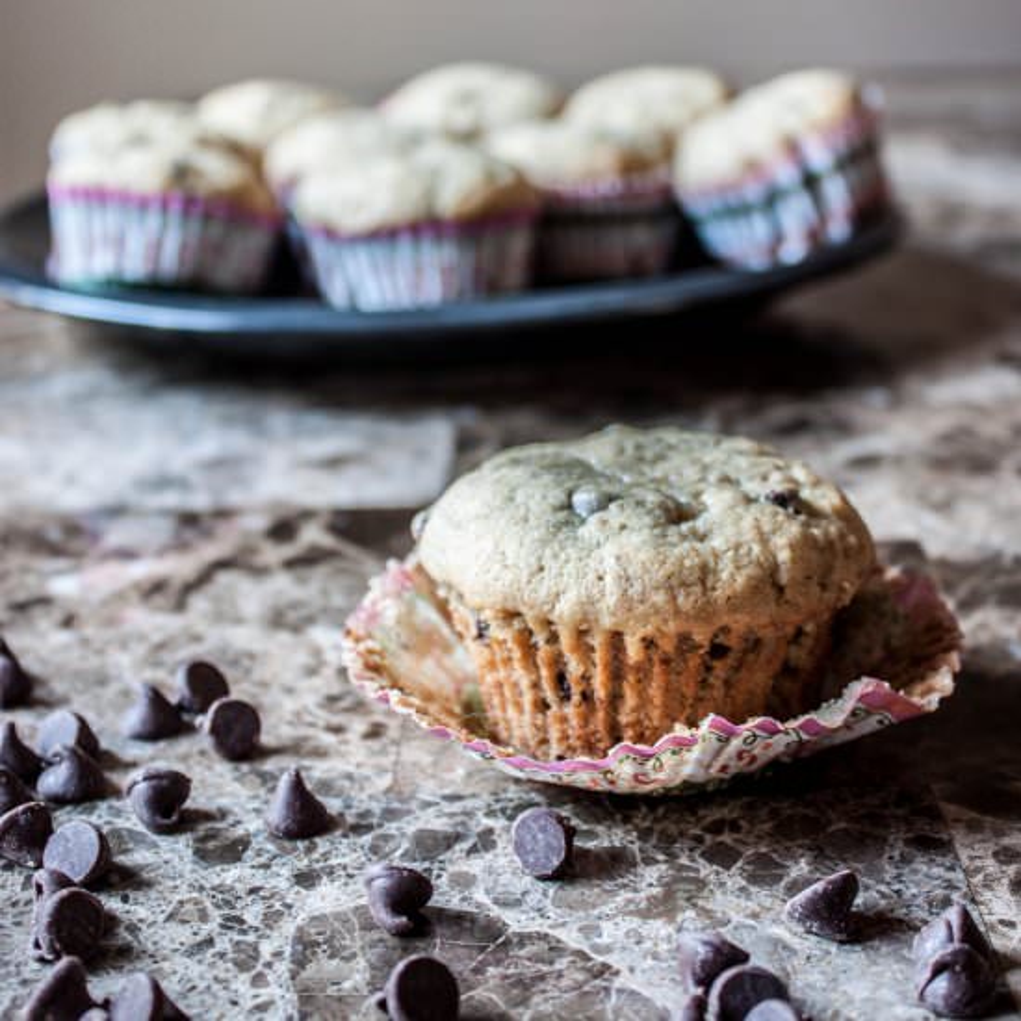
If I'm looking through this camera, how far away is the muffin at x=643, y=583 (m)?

~0.375 m

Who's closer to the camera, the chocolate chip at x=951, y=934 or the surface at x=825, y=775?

the chocolate chip at x=951, y=934

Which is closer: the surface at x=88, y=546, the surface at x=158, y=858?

the surface at x=158, y=858

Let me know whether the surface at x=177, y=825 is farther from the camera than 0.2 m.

yep

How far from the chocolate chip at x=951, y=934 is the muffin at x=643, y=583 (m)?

~0.071 m

